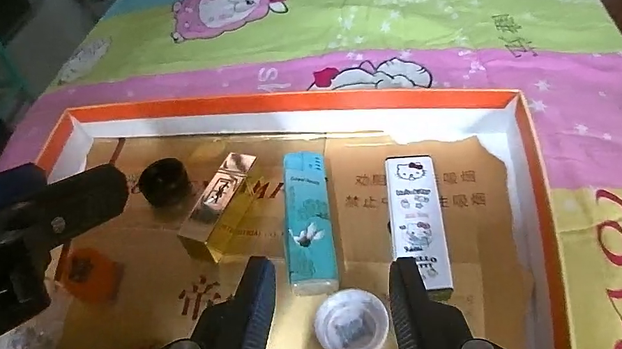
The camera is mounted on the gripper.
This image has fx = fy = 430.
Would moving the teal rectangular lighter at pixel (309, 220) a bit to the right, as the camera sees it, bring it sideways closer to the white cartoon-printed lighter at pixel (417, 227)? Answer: yes
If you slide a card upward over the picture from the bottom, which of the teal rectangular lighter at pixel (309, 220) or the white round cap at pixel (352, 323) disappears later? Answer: the teal rectangular lighter
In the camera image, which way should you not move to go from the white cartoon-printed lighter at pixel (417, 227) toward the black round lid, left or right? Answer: right
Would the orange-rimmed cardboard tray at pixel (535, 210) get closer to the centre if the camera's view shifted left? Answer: no
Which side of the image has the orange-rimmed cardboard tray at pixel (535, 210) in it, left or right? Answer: right
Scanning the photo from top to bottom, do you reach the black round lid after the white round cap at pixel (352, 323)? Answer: no
